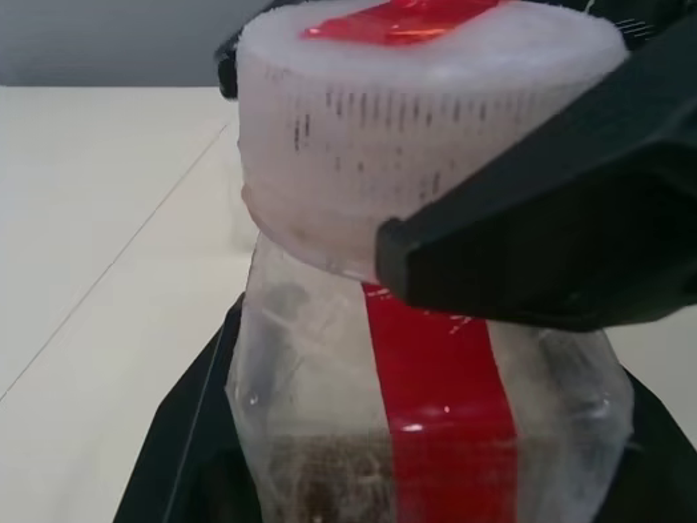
The spot at 17,430 appears at a camera distance of 0.233 meters.
Of the spot at 13,80 and the spot at 458,346, the camera is farther from the spot at 13,80.
Of the spot at 55,382 and the red label strip near 440,417, the one in front from the camera's view is the red label strip near 440,417.
The estimated depth of the spot at 467,15 from the camera is 0.065 meters.
As far as I can tell, the spot at 350,136 is 0.055 meters from the camera.
From the spot at 13,80 to the red label strip near 440,417 it is 0.861 meters.
Along the camera's viewing axis, the spot at 233,413 is 0.062 meters out.
